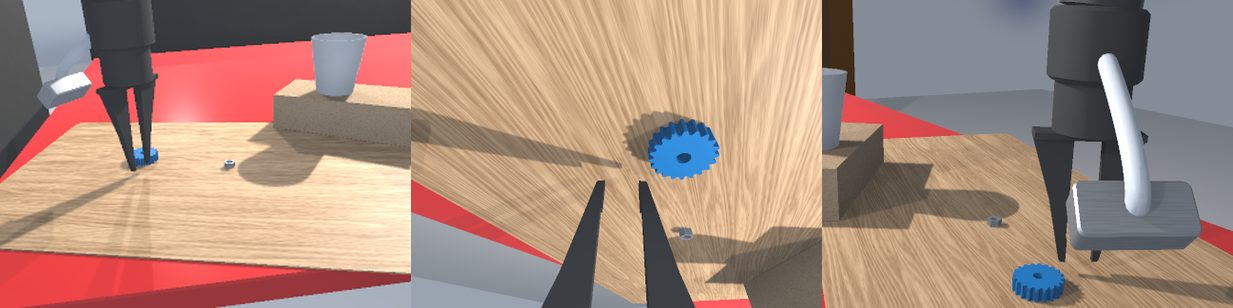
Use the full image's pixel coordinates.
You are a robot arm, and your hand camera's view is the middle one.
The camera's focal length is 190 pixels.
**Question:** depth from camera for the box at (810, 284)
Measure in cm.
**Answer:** It's about 22.1 centimeters away.

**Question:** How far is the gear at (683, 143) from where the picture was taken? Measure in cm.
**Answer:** That's 10.6 centimeters.

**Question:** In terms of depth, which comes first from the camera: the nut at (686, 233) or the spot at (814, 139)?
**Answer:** That would be the spot at (814, 139).

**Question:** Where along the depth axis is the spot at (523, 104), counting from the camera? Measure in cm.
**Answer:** The spot at (523, 104) sits about 10.7 centimeters away.

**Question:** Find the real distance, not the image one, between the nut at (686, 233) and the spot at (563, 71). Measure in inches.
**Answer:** Just about 7.3 inches.

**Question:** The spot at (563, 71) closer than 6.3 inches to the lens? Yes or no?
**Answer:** yes

